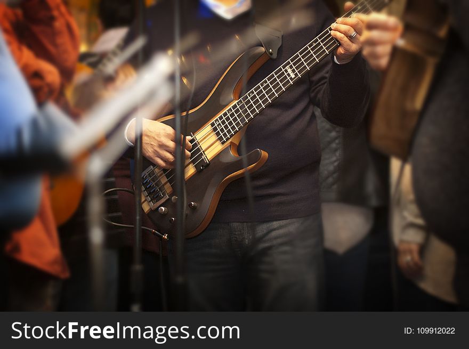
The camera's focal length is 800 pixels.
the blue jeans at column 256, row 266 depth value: 7.6 feet
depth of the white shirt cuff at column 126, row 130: 7.6 feet
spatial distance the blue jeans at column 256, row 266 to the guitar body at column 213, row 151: 1.2 feet
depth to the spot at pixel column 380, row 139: 7.7 feet
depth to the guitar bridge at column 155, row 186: 7.5 feet
